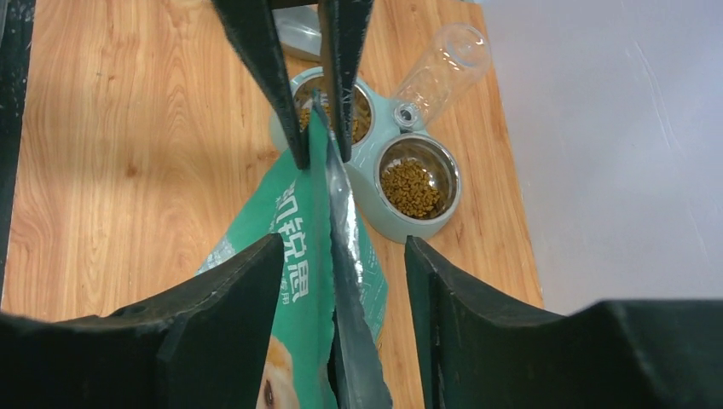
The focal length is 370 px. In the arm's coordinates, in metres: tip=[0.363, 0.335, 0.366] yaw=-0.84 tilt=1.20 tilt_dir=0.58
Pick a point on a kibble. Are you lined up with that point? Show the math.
Kibble: pixel (410, 192)
Going straight down, the gripper lands at: (343, 246)
Gap right in the picture ≈ 0.200 m
Gap up in the picture ≈ 0.145 m
Picture right, in the arm's axes = (cos(yaw), sin(yaw)) = (cos(-0.84), sin(-0.84)) = (0.667, -0.745)
Picture up, in the arm's axes = (-sin(yaw), cos(yaw)) = (0.745, 0.667)
Move = gap right * picture right + gap up * picture up = 0.200 * (0.667, -0.745) + 0.145 * (0.745, 0.667) = (0.241, -0.052) m
Goal = tip + move = (0.363, 0.335) + (0.241, -0.052) = (0.604, 0.283) m
Distance to move = sqrt(0.241^2 + (-0.052)^2) = 0.247 m
Lined up (within 0.02 m)? 0.247 >= 0.02, so no
